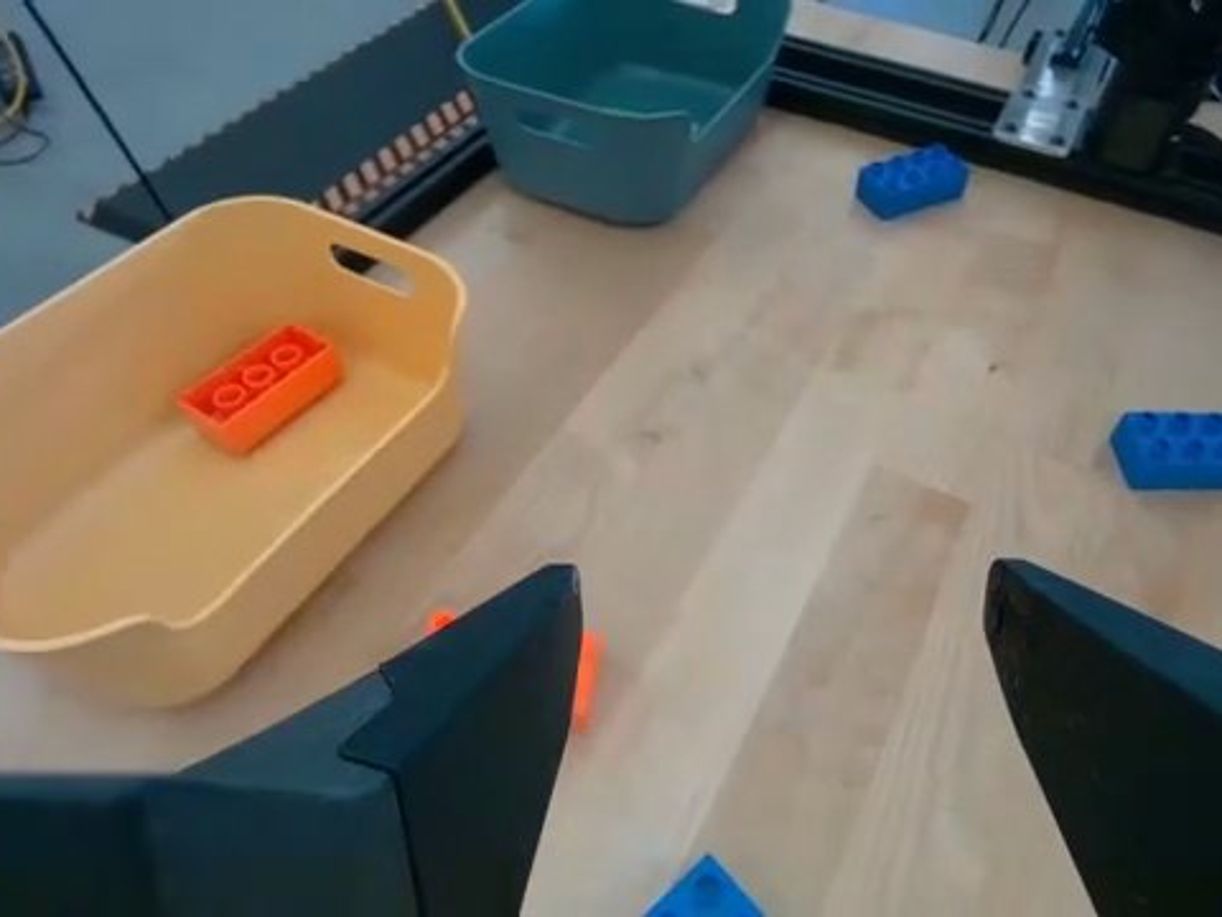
- If a caption for this image read 'the blue studded plastic brick located at [1185, 449] is on the right, the orange-red block located at [255, 393] is on the left', would the caption contain an error?
- no
- Which side edge of the image, left or right, would the orange-red block located at [255, 393] reach first if pushed sideways along the shortest route out?
- left
- If a hook dragged the blue studded plastic brick located at [1185, 449] horizontally until it reached the nearer side edge of the picture, would it move left or right?
- right
